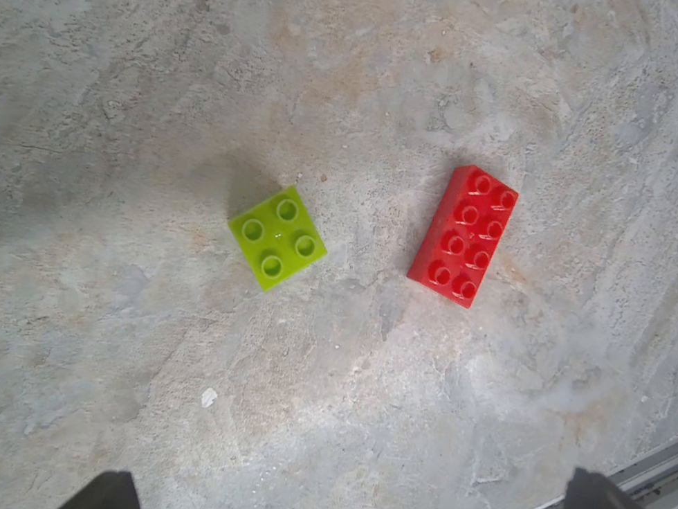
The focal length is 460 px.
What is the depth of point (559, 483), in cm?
28.1
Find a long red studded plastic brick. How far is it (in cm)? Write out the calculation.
Position in the image: (475, 209)
Edge pixels: (438, 292), (490, 176)
Size in the image = sqrt((490 - 438)^2 + (292 - 176)^2) = 127 px
True size: about 6.1 cm
Depth = focal length * true size / size in the image = 460 * 6.1 / 127 = 22.1 cm
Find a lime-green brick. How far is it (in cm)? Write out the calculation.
Position in the image: (277, 235)
Edge pixels: (260, 203), (297, 272)
Size in the image = sqrt((297 - 260)^2 + (272 - 203)^2) = 78 px
True size: about 3.1 cm
Depth = focal length * true size / size in the image = 460 * 3.1 / 78 = 18.3 cm
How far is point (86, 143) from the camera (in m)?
0.204
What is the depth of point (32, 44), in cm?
19.7
